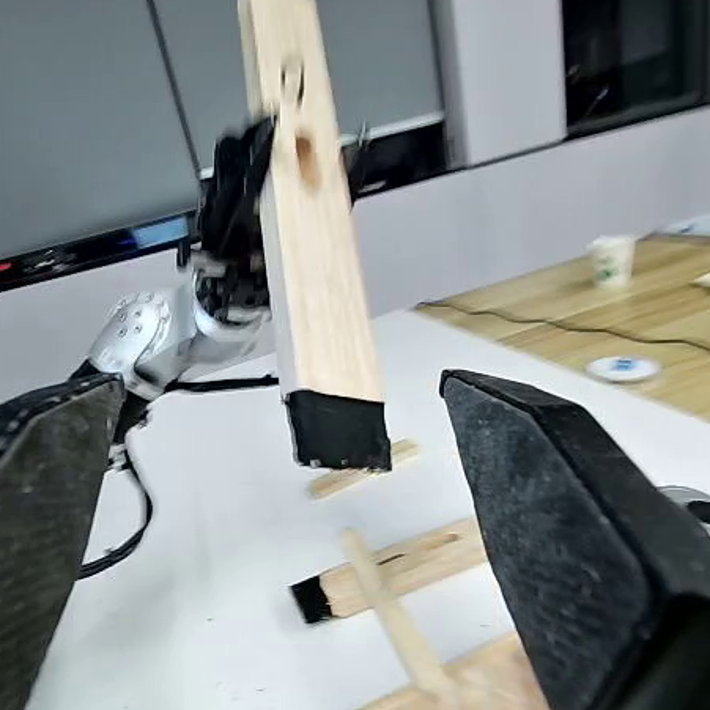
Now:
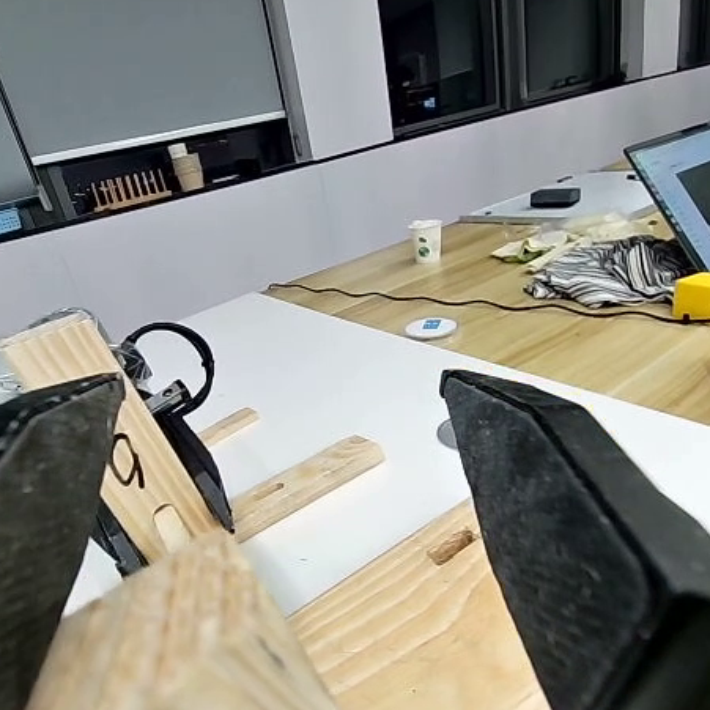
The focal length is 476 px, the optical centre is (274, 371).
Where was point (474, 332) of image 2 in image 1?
[680, 380]
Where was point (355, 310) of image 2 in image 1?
[520, 339]
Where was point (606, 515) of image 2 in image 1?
on the gripper
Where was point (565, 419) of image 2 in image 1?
on the gripper
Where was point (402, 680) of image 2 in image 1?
out of view
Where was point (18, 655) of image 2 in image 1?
on the gripper
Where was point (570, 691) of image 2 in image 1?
on the gripper
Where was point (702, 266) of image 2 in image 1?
out of view
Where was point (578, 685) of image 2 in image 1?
on the gripper
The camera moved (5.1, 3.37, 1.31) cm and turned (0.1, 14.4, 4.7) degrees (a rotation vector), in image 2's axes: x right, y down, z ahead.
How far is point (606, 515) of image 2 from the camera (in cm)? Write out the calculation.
In image 1: it moves with the camera, so can't triangulate
Depth ≈ 5.6 cm
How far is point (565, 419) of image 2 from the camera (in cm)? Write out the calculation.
In image 1: it moves with the camera, so can't triangulate
Depth ≈ 6.8 cm
